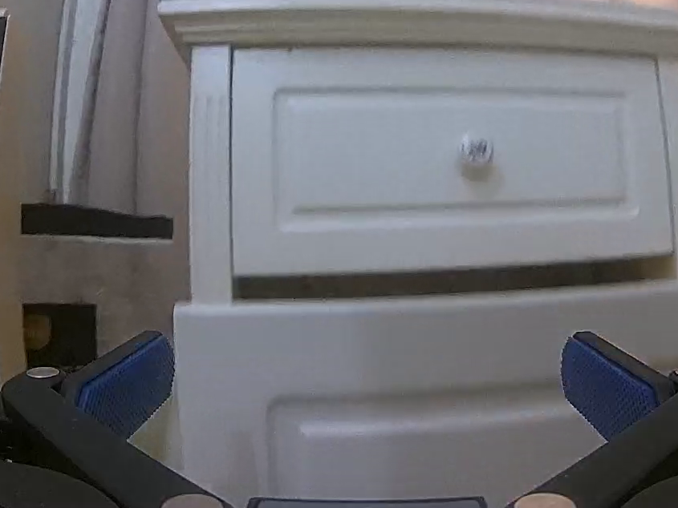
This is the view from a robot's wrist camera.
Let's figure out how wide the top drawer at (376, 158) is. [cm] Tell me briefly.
The top drawer at (376, 158) is approximately 18.0 cm in width.
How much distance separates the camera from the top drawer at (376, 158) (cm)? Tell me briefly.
In this image, the depth of the top drawer at (376, 158) is roughly 47.5 cm.
